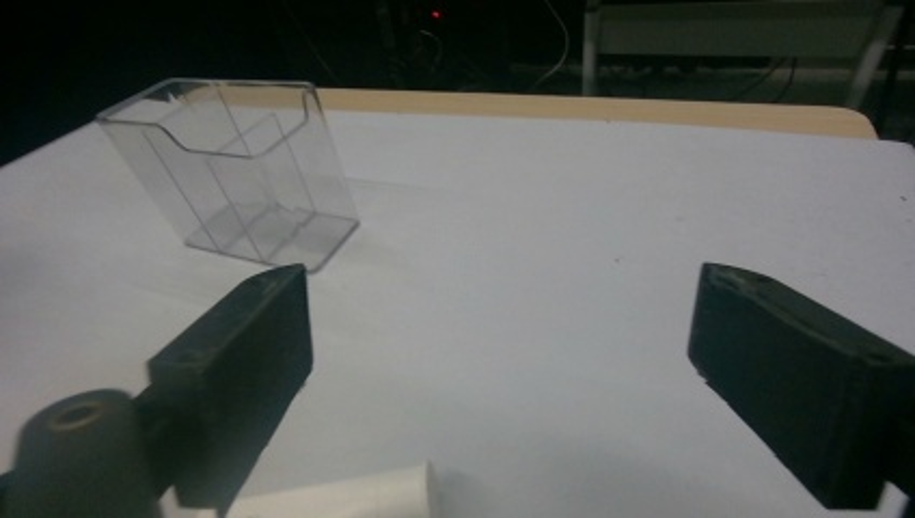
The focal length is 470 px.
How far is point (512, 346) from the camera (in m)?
0.237
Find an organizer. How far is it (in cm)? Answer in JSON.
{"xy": [236, 195], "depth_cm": 27.0}
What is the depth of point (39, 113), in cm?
103.1
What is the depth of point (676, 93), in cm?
172.8
